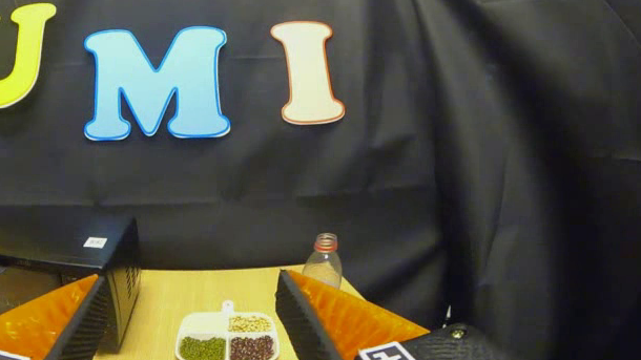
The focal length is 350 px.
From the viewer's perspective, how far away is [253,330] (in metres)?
0.489

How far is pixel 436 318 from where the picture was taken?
3.110 feet

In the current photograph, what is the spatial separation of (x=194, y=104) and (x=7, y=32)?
52.5 centimetres

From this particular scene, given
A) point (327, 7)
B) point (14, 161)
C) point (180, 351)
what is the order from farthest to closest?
point (327, 7)
point (14, 161)
point (180, 351)

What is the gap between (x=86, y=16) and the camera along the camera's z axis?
1.775 ft

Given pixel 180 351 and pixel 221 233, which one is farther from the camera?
pixel 221 233

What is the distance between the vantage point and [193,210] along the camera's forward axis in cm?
69.2

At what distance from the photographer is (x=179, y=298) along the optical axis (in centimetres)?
57.4

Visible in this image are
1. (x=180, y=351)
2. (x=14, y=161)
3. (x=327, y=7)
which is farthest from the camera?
(x=327, y=7)

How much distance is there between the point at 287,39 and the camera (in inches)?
28.75

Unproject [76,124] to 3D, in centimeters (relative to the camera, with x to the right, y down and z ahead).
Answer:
(-51.1, -12.8, 57.2)

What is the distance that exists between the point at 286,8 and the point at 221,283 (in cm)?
73.0

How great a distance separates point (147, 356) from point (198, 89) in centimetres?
59.3

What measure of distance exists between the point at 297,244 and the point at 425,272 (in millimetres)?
401

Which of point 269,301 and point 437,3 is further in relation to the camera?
point 437,3

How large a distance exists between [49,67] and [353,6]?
0.786m

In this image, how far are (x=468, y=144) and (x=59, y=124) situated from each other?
37.52 inches

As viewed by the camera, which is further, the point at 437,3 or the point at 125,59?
the point at 437,3

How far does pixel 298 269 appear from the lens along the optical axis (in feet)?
2.490

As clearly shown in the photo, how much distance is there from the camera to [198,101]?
2.183 ft

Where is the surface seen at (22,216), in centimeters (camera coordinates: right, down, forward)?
(-49.6, 9.5, 41.6)

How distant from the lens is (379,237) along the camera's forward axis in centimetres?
86.5

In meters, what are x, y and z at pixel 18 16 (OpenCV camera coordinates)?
(-0.673, -0.441, 0.464)
